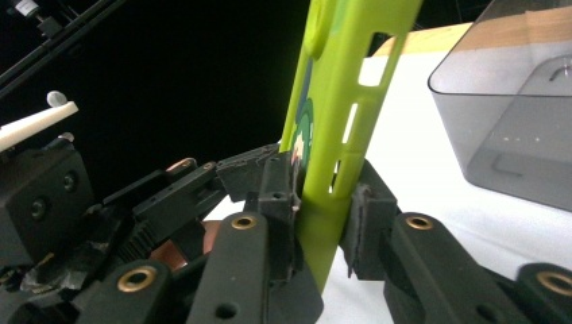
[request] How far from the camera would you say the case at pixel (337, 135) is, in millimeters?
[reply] About 74 millimeters.
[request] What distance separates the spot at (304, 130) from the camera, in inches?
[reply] About 3.6 inches.
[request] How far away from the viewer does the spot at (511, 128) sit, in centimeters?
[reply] About 16.9 centimeters.
